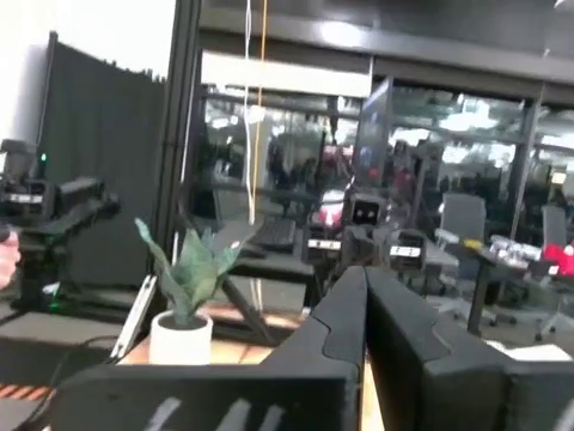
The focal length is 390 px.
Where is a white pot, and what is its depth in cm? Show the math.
Position in the image: (178, 346)
Edges: (150, 337), (211, 337)
Apparent size = 211 - 150 = 61 px
Real size ~ 9.5 cm
Distance = focal length * real size / apparent size = 390 * 9.5 / 61 = 60.7 cm
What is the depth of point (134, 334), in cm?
68.4
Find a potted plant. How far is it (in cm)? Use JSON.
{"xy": [189, 277], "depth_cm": 61.1}
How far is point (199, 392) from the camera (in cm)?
3.4
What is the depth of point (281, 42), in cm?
354.3
